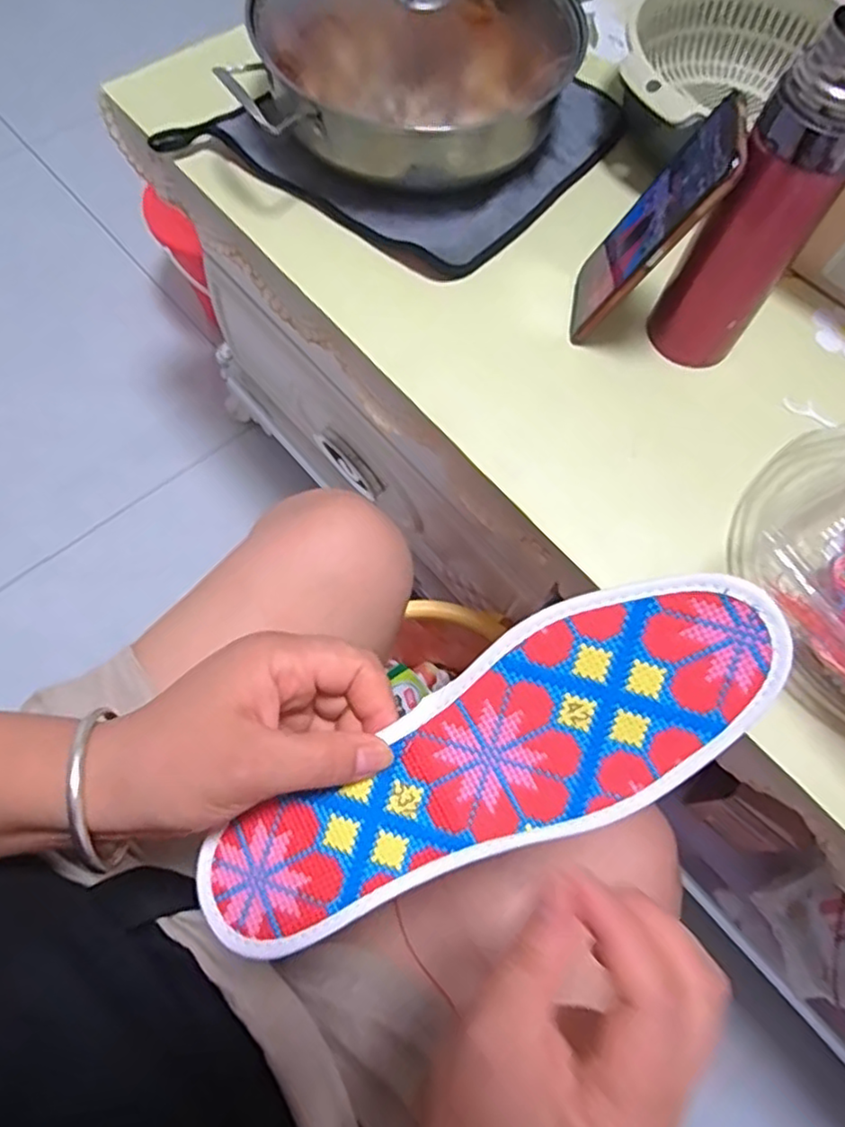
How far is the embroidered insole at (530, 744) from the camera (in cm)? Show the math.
Edge pixels: (229, 951), (767, 593)
Real span across the line of sight ~ 25.7 cm
Span in pixels = sqrt((767 - 229)**2 + (951 - 593)**2) = 646 px
Focal length ~ 660 px
Depth = focal length * real span / span in pixels = 660 * 25.7 / 646 = 26.3 cm
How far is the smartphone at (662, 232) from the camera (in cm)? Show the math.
Edge pixels: (745, 120), (568, 330)
Real span across the line of sight ~ 19.0 cm
Span in pixels = sqrt((745 - 568)**2 + (330 - 120)**2) = 275 px
Depth = focal length * real span / span in pixels = 660 * 19.0 / 275 = 45.6 cm
